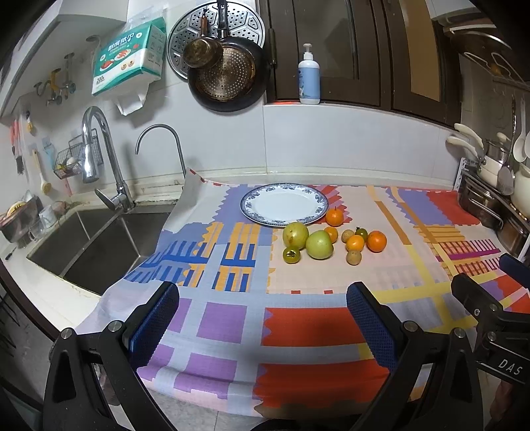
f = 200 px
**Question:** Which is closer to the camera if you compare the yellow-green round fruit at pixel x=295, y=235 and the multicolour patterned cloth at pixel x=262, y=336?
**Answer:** The multicolour patterned cloth.

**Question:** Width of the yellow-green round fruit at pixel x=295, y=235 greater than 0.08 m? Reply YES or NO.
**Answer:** NO.

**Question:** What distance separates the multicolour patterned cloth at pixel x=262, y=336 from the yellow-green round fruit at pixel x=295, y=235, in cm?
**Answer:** 17.7 cm.

